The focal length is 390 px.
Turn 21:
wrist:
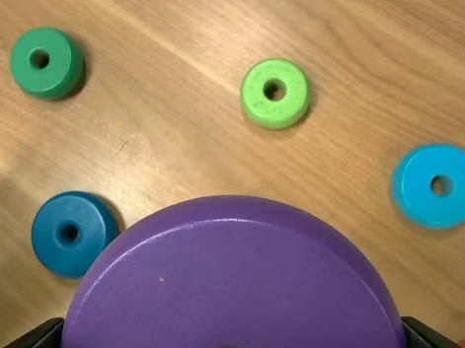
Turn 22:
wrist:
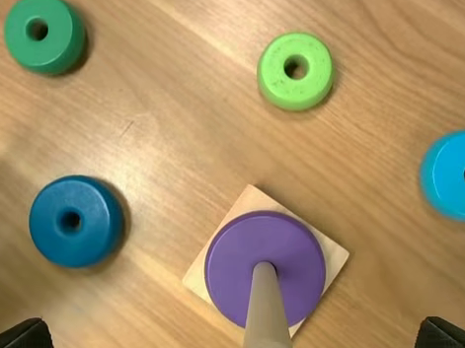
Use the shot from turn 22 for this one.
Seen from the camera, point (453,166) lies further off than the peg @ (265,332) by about 0.146 meters.
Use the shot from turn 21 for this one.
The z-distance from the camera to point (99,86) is 0.324 meters.
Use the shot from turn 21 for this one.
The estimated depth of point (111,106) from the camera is 0.321 meters.
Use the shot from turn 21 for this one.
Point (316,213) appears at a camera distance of 0.297 meters.
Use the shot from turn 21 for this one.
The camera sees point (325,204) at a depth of 0.297 meters.
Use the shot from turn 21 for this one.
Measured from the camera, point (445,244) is 0.285 meters away.
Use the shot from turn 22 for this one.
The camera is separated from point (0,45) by 0.306 meters.
